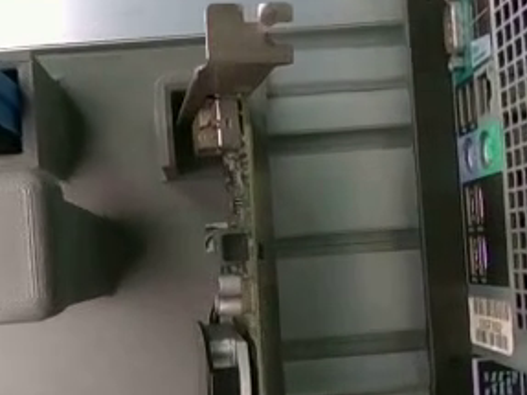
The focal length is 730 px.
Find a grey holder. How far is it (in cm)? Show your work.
Location: (0, 250)
Endpoints: (8, 173), (18, 321)
Span in the image = √((18 - 8)² + (321 - 173)²) = 148 px
Actual span ≈ 2.8 cm
Depth = focal length × actual span / span in the image = 730 × 2.8 / 148 = 13.8 cm
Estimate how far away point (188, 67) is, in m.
0.275
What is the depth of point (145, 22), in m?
0.277
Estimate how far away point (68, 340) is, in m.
0.275
